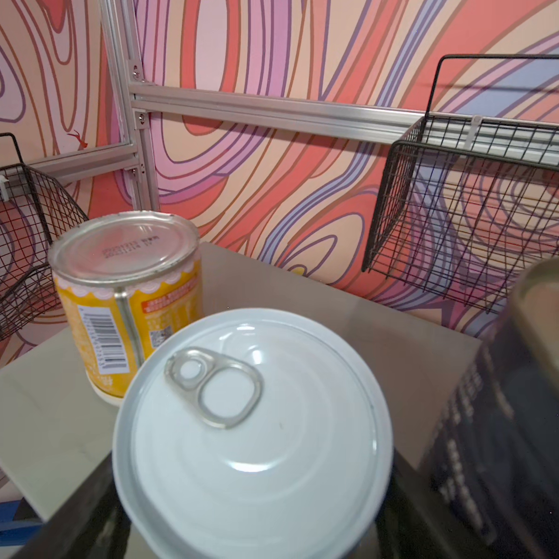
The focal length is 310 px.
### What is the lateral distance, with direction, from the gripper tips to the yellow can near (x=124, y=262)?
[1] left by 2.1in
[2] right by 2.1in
[1]

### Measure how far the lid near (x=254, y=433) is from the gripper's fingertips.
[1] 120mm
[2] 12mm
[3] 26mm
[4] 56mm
[2]

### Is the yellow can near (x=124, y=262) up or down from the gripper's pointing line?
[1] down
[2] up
[2]

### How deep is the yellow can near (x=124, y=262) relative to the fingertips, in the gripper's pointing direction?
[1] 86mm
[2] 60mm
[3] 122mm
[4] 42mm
[2]

